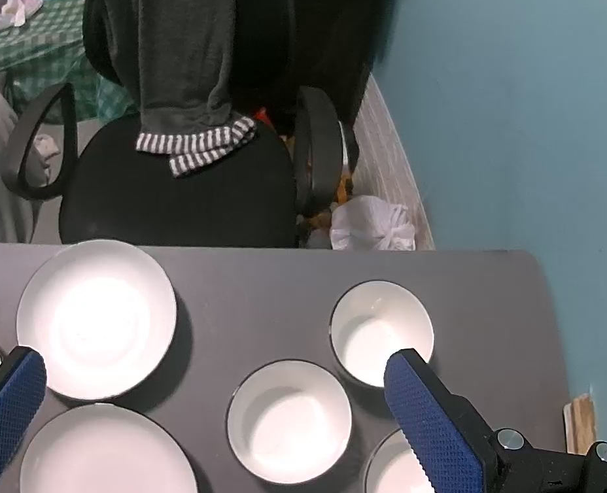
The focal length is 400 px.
<question>Which is farther out, the surface at x=312, y=316 or the white bag at x=371, y=224? Use a full sentence.</question>
<answer>Between the surface at x=312, y=316 and the white bag at x=371, y=224, the more distant from the lens is the white bag at x=371, y=224.</answer>
<question>Find the distance between the surface at x=74, y=463 and the camera. Roughly is fine. Use a full sentence.</question>
<answer>Along the camera's viewing axis, the surface at x=74, y=463 is 30 centimeters out.</answer>
<question>Distance of the surface at x=268, y=473 from the lens? Roughly is fine. Use a full sentence.</question>
<answer>Relative to the camera, the surface at x=268, y=473 sits at a depth of 32 centimeters.</answer>
<question>Which is farther from the spot the photo was taken from, the surface at x=534, y=436 or the surface at x=428, y=9? Use a full sentence.</question>
<answer>Between the surface at x=534, y=436 and the surface at x=428, y=9, the one lying at greater depth is the surface at x=428, y=9.</answer>
<question>What's the camera's distance to the surface at x=314, y=393? Roughly is fine. Use a full sentence.</question>
<answer>Along the camera's viewing axis, the surface at x=314, y=393 is 36 centimeters out.</answer>
